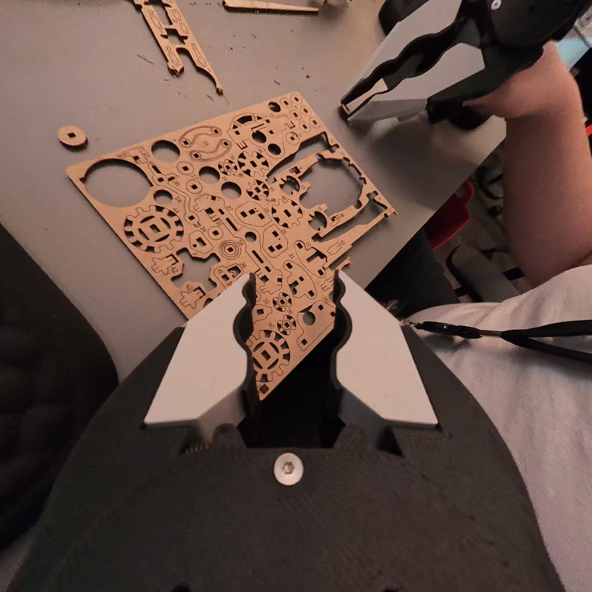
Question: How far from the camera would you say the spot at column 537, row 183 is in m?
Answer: Approx. 0.269 metres.

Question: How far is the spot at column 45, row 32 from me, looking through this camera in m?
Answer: Approx. 0.150 metres.

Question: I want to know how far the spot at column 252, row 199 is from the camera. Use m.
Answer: Approx. 0.170 metres.

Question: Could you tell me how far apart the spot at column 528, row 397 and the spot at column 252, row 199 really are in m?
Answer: Approx. 0.235 metres.

